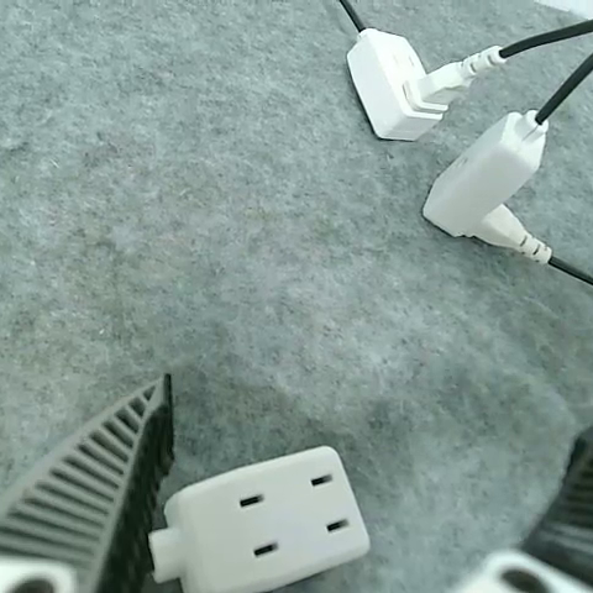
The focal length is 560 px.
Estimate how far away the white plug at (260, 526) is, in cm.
15.1
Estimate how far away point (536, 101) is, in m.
0.340
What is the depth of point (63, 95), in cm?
21.5
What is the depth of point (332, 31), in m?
0.302
